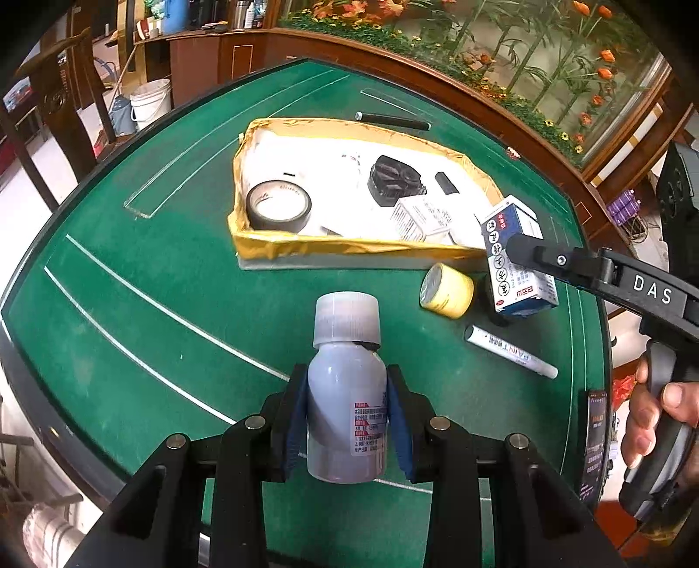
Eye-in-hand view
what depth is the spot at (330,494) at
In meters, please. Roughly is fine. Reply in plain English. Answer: From the viewpoint of this photo, the spot at (330,494) is 0.15 m away.
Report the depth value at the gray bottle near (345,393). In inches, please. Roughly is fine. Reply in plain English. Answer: Seen from the camera, the gray bottle near (345,393) lies at a depth of 4 in.
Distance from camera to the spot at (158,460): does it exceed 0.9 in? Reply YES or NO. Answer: YES
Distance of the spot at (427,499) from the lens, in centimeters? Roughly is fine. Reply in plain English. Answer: From where the picture was taken, the spot at (427,499) is about 16 cm away.
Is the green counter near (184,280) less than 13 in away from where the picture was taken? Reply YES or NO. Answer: YES
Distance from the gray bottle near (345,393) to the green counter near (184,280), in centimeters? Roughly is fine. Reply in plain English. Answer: Going straight from the green counter near (184,280) to the gray bottle near (345,393) covers 17 cm.
